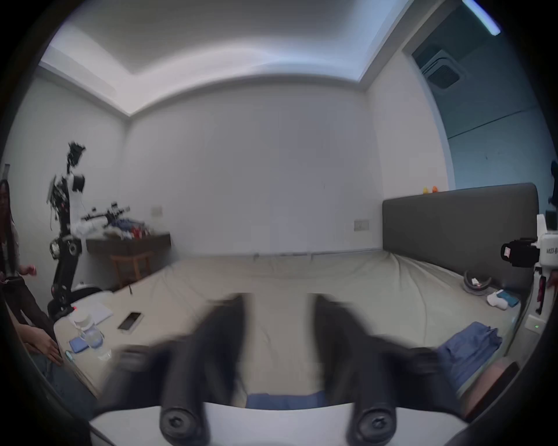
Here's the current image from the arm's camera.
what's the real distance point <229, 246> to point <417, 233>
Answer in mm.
1625 mm.

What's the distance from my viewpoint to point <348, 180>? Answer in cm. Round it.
148 cm.

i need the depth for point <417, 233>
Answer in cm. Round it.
96 cm.

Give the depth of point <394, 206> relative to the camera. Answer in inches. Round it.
49 in.

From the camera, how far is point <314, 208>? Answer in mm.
1505 mm.

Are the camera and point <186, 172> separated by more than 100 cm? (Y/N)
Y.

